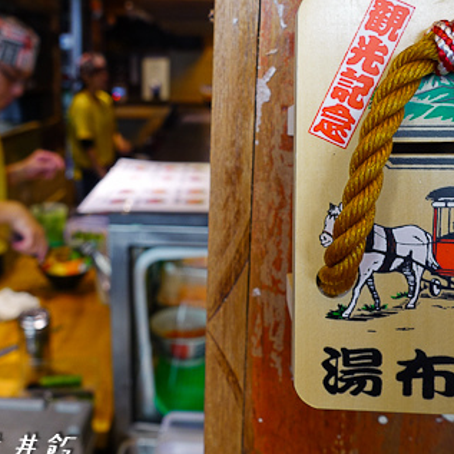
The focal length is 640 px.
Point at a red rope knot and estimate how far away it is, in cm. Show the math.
Pixel: (451, 46)
Endpoints: (451, 20), (453, 72)
Apparent size = √((453 - 451)² + (72 - 20)²) = 52 px
Real size ≈ 1.9 cm
Depth = focal length × real size / apparent size = 640 × 1.9 / 52 = 23.4 cm
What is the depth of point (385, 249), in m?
0.25
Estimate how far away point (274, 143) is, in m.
0.28
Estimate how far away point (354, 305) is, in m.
0.26
